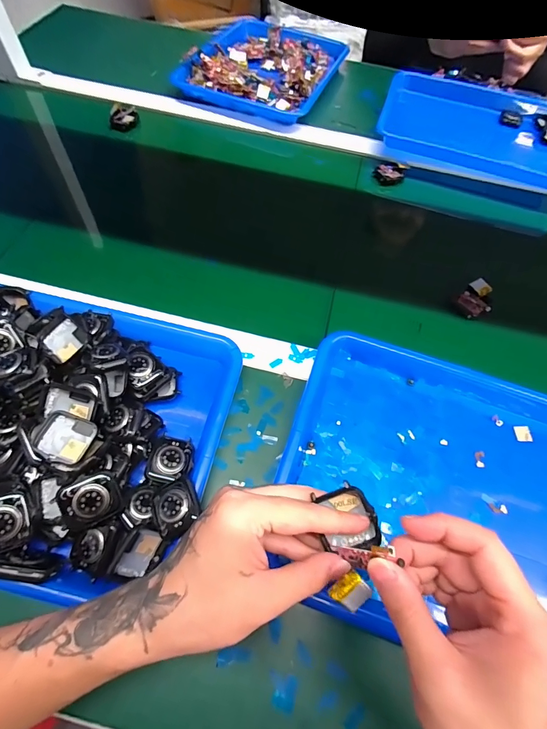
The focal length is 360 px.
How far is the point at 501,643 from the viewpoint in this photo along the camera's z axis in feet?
0.561

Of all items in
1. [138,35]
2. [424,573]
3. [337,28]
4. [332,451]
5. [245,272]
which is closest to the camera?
[424,573]

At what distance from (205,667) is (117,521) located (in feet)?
0.413

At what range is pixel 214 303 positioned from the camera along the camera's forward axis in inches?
59.17

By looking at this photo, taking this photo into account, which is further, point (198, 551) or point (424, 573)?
point (424, 573)

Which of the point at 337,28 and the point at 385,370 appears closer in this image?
the point at 385,370

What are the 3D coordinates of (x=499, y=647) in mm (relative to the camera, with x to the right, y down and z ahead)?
(107, 134, 171)

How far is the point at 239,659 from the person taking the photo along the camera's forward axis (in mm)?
274

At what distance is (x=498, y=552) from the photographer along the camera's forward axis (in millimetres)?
187

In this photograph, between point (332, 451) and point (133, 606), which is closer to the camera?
point (133, 606)

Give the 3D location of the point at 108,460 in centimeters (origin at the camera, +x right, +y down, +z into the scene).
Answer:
(-13.7, 8.0, 30.0)

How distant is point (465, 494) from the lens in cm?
34.2

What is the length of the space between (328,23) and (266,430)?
1.314 metres

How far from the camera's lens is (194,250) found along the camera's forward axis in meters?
1.470

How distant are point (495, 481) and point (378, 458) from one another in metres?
0.116

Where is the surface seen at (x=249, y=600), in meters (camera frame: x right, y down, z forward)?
(-0.013, 0.126, 0.193)

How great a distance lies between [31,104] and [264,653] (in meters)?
0.897

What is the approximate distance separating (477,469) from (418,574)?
0.172 metres

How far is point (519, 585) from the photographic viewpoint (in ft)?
0.590

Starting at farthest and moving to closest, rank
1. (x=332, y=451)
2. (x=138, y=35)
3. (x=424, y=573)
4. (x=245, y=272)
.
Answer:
1. (x=245, y=272)
2. (x=138, y=35)
3. (x=332, y=451)
4. (x=424, y=573)

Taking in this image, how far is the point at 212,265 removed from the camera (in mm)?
1479

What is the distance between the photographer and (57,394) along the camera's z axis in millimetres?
303

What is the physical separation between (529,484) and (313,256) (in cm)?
102.3
